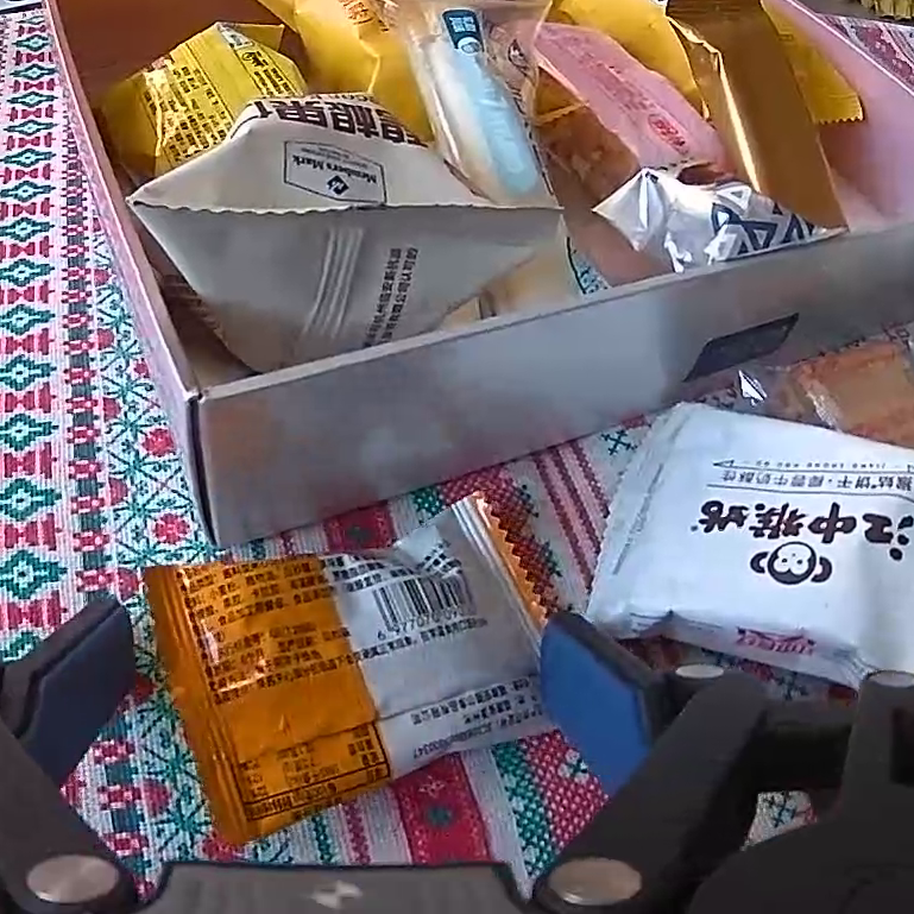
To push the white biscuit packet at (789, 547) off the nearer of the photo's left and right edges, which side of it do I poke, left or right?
Left.

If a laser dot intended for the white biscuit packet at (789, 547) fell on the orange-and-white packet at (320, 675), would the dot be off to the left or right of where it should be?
Left.

